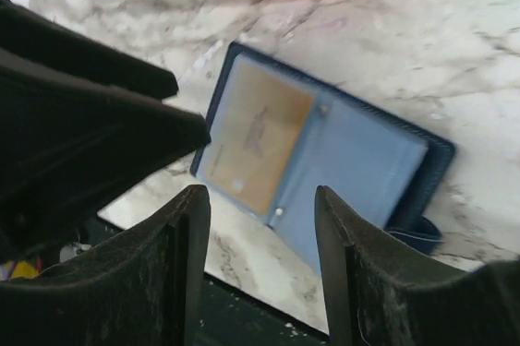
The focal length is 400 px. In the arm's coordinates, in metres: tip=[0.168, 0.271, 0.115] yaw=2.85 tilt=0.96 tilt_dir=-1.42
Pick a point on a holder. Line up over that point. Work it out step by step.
Holder: pixel (360, 169)
Spot straight below the gripper: (348, 170)
Gap right in the picture ≈ 0.007 m
Gap up in the picture ≈ 0.001 m
Picture right, in the arm's axes = (cos(yaw), sin(yaw)) = (cos(2.85), sin(2.85)) = (-0.958, 0.287)
Picture up, in the arm's axes = (-sin(yaw), cos(yaw)) = (-0.287, -0.958)
Move = gap right · picture right + gap up · picture up = 0.007 · (-0.958, 0.287) + 0.001 · (-0.287, -0.958) = (-0.007, 0.001) m
Target = tip + move = (0.168, 0.271) + (-0.007, 0.001) = (0.161, 0.272) m
Distance to move = √((-0.007)² + 0.001²) = 0.007 m
Already lined up (within 0.02 m)? 0.007 < 0.02, so yes
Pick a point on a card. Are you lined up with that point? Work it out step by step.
Card: pixel (260, 137)
Spot straight below the gripper: (348, 170)
Gap right in the picture ≈ -0.061 m
Gap up in the picture ≈ 0.018 m
Picture right, in the arm's axes = (cos(yaw), sin(yaw)) = (cos(2.85), sin(2.85)) = (-0.958, 0.287)
Picture up, in the arm's axes = (-sin(yaw), cos(yaw)) = (-0.287, -0.958)
Move = gap right · picture right + gap up · picture up = -0.061 · (-0.958, 0.287) + 0.018 · (-0.287, -0.958) = (0.053, -0.035) m
Target = tip + move = (0.168, 0.271) + (0.053, -0.035) = (0.221, 0.236) m
Distance to move = √(0.053² + (-0.035)²) = 0.064 m
Lined up (within 0.02 m)? 0.064 ≥ 0.02, so no
